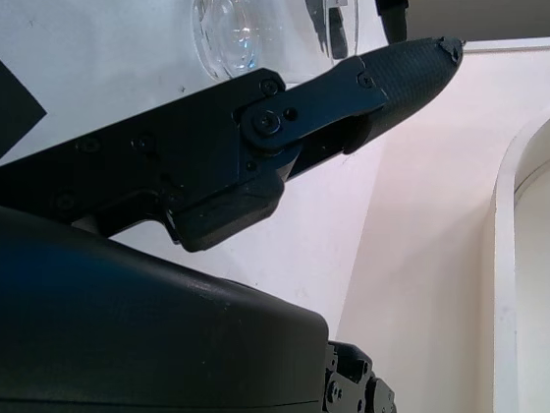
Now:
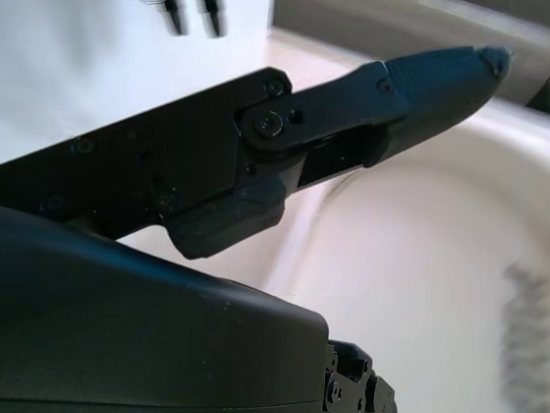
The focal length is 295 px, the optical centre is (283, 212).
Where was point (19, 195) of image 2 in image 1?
on the gripper
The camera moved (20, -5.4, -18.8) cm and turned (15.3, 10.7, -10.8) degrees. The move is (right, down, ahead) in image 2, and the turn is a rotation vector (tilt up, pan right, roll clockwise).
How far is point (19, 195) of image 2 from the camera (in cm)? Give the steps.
Match in image 1: it moves with the camera, so can't triangulate
Depth by eye ≈ 5.8 cm
